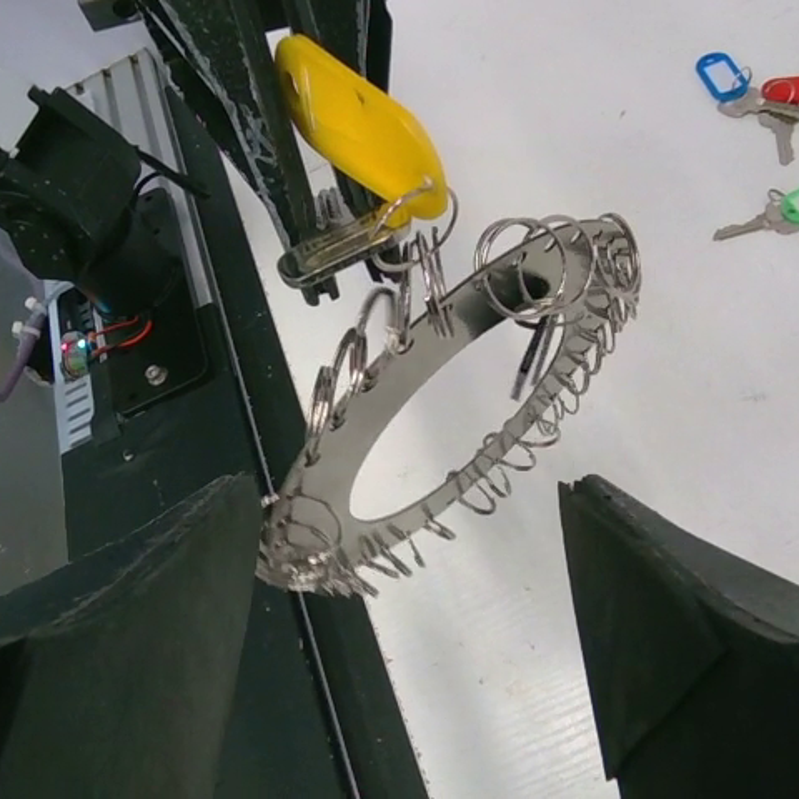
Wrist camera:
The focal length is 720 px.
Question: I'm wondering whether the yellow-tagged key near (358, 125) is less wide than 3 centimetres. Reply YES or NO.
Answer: YES

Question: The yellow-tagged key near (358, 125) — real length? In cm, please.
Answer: approx. 5 centimetres

